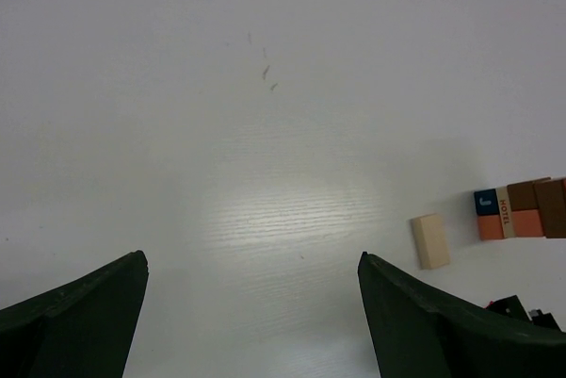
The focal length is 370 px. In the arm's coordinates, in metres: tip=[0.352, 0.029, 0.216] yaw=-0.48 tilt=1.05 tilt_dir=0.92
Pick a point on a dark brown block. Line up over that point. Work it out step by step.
Dark brown block: at (523, 197)
Spot straight below the gripper: (200, 269)
Error right in the picture ~ 0.341 m
Error up in the picture ~ 0.074 m
Picture right, in the arm's axes = (cos(yaw), sin(yaw)) = (cos(-0.48), sin(-0.48)) = (0.887, -0.462)
Picture up, in the arm's axes = (-sin(yaw), cos(yaw)) = (0.462, 0.887)
Move = error right * picture right + error up * picture up = 0.341 * (0.887, -0.462) + 0.074 * (0.462, 0.887) = (0.337, -0.092) m
New position = tip + move = (0.352, 0.029) + (0.337, -0.092) = (0.689, -0.063) m
Distance to move = sqrt(0.337**2 + (-0.092)**2) = 0.349 m
Lined up before moving (within 0.02 m)? 0.349 >= 0.02, so no
